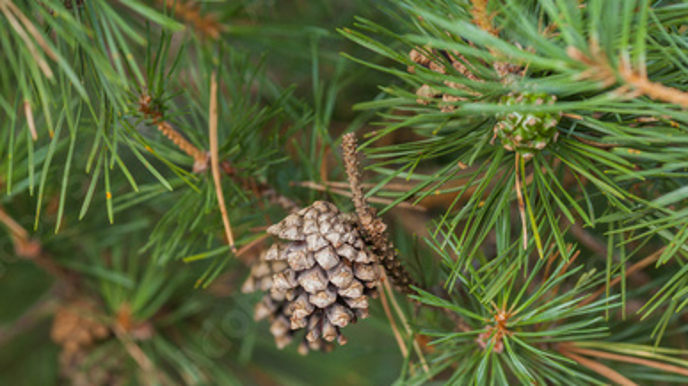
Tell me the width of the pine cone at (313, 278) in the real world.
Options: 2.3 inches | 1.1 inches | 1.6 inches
1.6 inches
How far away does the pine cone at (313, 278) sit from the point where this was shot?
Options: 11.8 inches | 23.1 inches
11.8 inches
